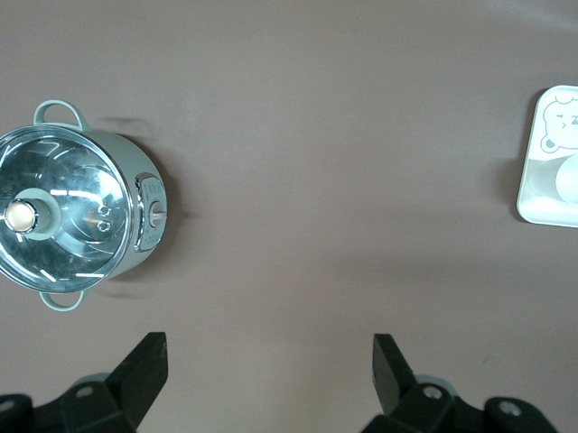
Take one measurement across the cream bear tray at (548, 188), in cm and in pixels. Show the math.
Real size: about 21.6 cm
Edges: (547, 90), (547, 224)
Size in pixels = 224 - 90 = 134 px
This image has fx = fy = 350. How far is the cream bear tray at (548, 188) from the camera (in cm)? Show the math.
Depth = focal length * real size / size in pixels = 350 * 21.6 / 134 = 56.4 cm
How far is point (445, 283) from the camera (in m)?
0.611
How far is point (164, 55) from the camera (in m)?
0.585
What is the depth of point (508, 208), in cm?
58.8
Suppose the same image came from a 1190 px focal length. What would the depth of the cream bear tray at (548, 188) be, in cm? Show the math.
Depth = focal length * real size / size in pixels = 1190 * 21.6 / 134 = 191.8 cm
